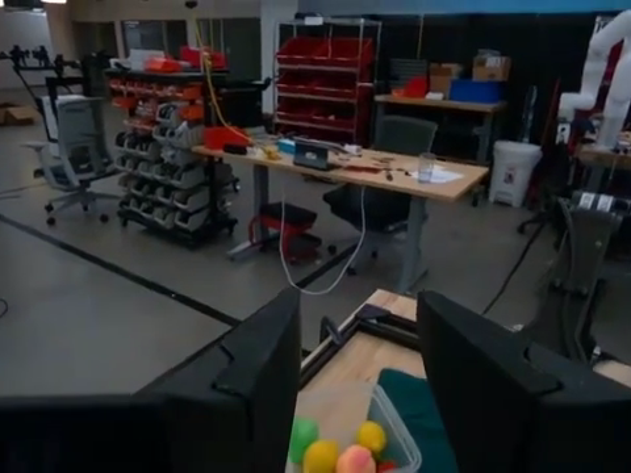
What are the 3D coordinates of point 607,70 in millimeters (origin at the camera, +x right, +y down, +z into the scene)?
(1766, -1004, 2523)

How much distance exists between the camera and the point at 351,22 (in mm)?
6250

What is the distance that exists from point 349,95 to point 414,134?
3325mm

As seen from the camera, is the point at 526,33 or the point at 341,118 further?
the point at 341,118

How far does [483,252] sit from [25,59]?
6280 mm

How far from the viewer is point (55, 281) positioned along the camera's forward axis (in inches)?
117.89

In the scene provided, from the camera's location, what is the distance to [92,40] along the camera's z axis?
607.8cm

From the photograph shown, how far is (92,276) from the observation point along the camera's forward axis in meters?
3.09

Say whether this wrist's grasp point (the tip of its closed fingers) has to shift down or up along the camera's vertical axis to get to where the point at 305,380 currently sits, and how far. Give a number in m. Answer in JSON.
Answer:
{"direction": "down", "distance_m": 0.241}

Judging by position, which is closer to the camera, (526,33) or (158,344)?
(158,344)

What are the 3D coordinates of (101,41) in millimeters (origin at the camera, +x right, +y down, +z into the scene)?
(-3017, -2759, 6037)

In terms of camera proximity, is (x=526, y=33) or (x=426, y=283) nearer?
(x=426, y=283)

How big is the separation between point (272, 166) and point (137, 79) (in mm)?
1436

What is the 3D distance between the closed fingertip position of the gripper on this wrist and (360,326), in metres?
0.85

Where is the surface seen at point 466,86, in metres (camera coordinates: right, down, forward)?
(1.981, -1.979, 5.562)

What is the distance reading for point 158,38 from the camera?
5822 mm

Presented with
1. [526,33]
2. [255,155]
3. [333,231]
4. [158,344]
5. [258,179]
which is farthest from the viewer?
[526,33]

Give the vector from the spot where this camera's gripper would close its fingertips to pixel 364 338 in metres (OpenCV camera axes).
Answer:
(0.093, 0.197, 0.793)

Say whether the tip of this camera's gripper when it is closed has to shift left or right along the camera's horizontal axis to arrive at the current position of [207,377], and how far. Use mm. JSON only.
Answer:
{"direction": "left", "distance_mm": 28}

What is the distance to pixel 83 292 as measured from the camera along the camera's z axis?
2.89 meters

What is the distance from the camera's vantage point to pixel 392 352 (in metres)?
0.86

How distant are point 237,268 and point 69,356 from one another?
4.321 feet

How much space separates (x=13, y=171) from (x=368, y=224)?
4646 millimetres

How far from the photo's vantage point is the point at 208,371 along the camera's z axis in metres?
0.07

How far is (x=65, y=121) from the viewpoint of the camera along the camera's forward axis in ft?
12.22

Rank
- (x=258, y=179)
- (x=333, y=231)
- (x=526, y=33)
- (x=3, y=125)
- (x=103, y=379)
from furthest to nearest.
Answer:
(x=3, y=125)
(x=526, y=33)
(x=333, y=231)
(x=258, y=179)
(x=103, y=379)

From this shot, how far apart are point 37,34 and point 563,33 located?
6.97 m
